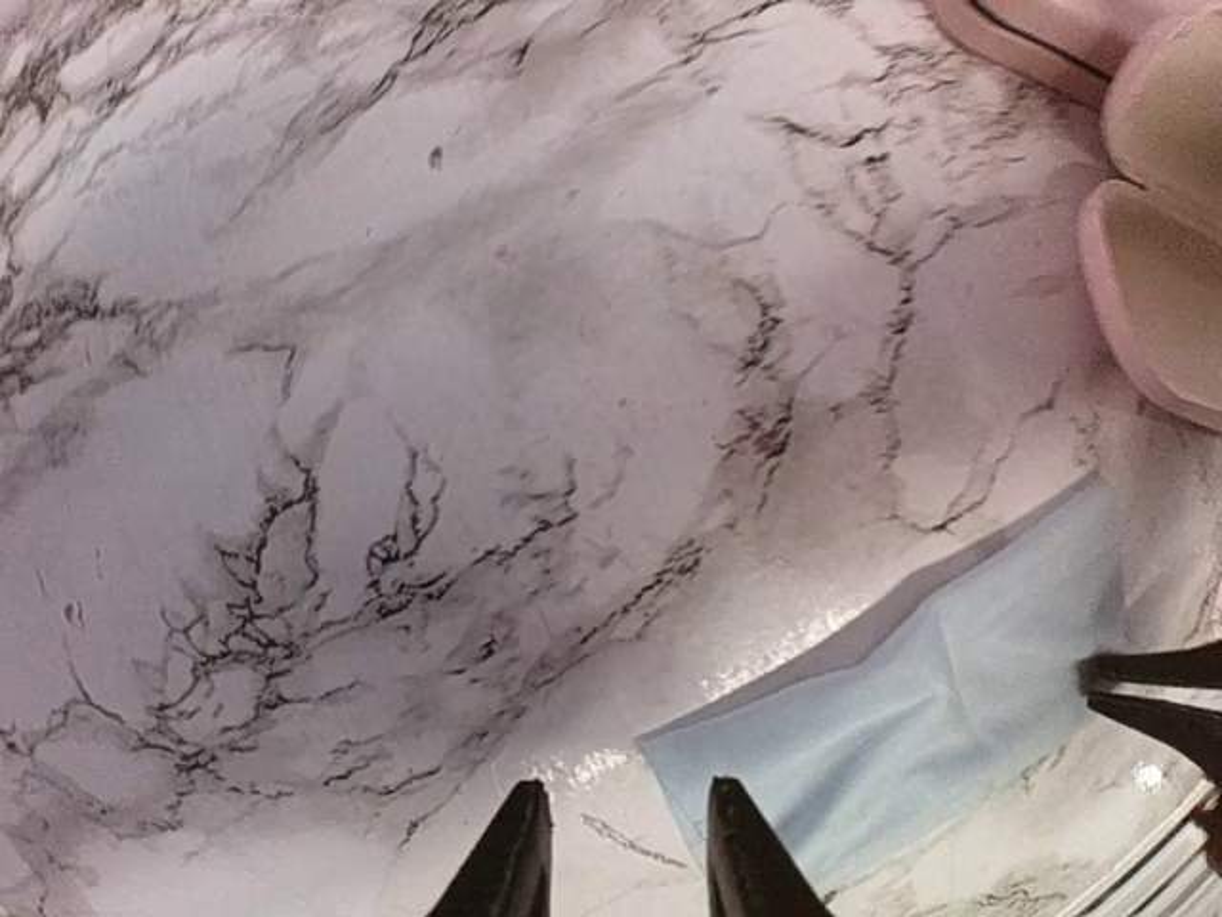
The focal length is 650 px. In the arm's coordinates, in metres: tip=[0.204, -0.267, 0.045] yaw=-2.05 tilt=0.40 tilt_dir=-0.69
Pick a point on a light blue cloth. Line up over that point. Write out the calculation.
Light blue cloth: at (871, 753)
Going straight down, the gripper lands at: (613, 714)
Offset right in the picture: about 0.060 m
Offset up in the picture: about -0.016 m
Picture right, in the arm's axes = (cos(yaw), sin(yaw)) = (cos(-2.05), sin(-2.05)) = (-0.461, -0.887)
Picture up, in the arm's axes = (-sin(yaw), cos(yaw)) = (0.887, -0.461)
Move = offset right * picture right + offset up * picture up = 0.060 * (-0.461, -0.887) + (-0.016) * (0.887, -0.461) = (-0.042, -0.046) m
New position = tip + move = (0.204, -0.267) + (-0.042, -0.046) = (0.162, -0.313) m
Length of the move = sqrt((-0.042)^2 + (-0.046)^2) = 0.062 m
Lined up to begin with (within 0.02 m)? 0.062 >= 0.02, so no
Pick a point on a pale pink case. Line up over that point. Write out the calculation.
Pale pink case: at (1152, 228)
Going straight down, the gripper lands at: (613, 714)
Offset right in the picture: about 0.142 m
Offset up in the picture: about 0.112 m
Picture right, in the arm's axes = (cos(yaw), sin(yaw)) = (cos(-2.05), sin(-2.05)) = (-0.461, -0.887)
Picture up, in the arm's axes = (-sin(yaw), cos(yaw)) = (0.887, -0.461)
Move = offset right * picture right + offset up * picture up = 0.142 * (-0.461, -0.887) + 0.112 * (0.887, -0.461) = (0.034, -0.178) m
New position = tip + move = (0.204, -0.267) + (0.034, -0.178) = (0.238, -0.445) m
Length of the move = sqrt(0.034^2 + (-0.178)^2) = 0.181 m
Lined up to begin with (within 0.02 m)? 0.181 >= 0.02, so no
